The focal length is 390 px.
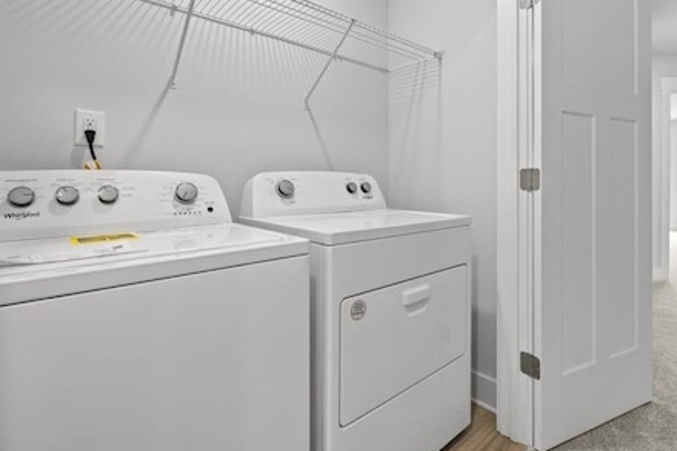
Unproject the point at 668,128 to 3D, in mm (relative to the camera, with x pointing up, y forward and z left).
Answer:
(1036, 3652, -3557)

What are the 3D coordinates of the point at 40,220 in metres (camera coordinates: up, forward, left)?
(0.02, 1.16, 0.77)

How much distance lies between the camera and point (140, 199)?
4.28ft

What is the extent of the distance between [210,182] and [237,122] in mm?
383

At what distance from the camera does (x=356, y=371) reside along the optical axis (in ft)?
3.80

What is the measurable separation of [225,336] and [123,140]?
906 mm

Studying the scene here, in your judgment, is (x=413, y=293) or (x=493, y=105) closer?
(x=413, y=293)

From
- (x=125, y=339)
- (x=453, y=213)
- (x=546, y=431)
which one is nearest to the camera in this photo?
(x=125, y=339)

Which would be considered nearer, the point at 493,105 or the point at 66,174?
the point at 66,174

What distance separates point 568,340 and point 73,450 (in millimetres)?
1479

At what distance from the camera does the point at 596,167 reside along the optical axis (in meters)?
1.42

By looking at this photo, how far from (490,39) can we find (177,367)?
5.54 ft

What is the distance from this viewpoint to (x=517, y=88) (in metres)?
1.35

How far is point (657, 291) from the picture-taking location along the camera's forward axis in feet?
10.7

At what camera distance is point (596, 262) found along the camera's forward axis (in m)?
1.45

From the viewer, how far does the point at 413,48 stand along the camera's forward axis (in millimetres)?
1981

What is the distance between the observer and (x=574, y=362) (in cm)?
144

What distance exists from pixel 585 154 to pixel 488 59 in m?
0.61

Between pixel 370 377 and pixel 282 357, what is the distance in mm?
315

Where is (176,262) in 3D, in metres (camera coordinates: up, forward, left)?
(-0.07, 0.86, 0.32)

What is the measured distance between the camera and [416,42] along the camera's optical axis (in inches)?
77.6

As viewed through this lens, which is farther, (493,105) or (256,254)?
(493,105)

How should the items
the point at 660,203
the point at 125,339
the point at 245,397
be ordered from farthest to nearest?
1. the point at 660,203
2. the point at 245,397
3. the point at 125,339
